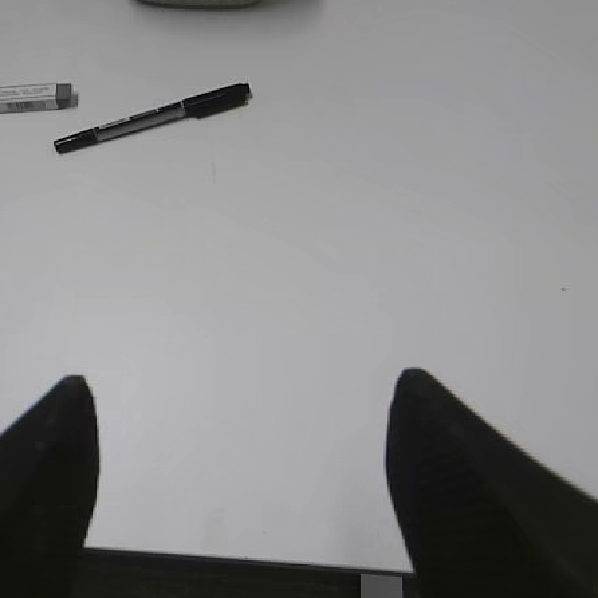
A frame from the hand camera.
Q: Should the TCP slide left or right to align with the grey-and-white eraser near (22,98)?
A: Pretty sure it's left.
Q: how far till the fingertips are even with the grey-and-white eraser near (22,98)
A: The grey-and-white eraser near (22,98): 0.369 m.
